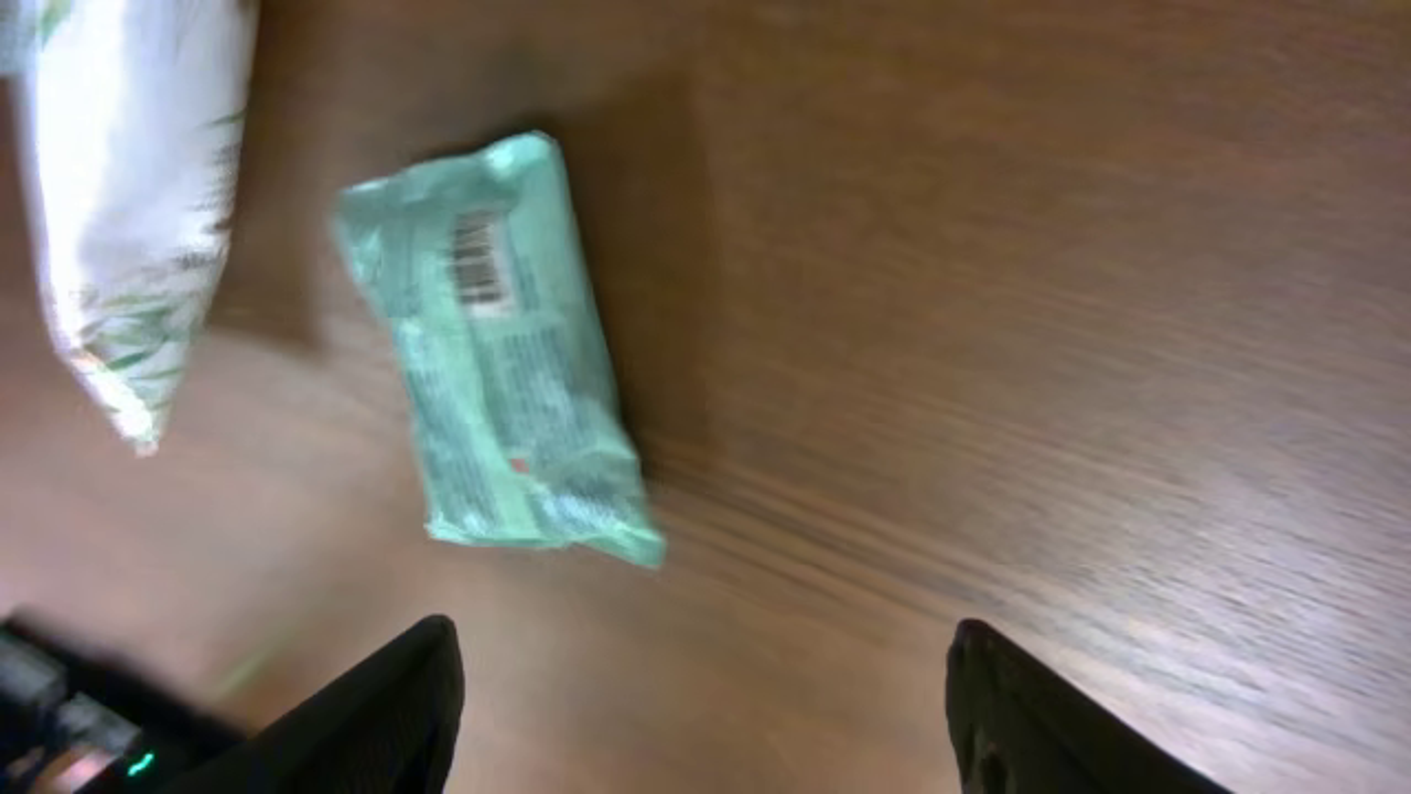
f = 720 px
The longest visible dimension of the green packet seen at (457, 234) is 0.112 meters.
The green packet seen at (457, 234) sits 0.174 meters from the camera.
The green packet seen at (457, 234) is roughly 0.055 meters across.
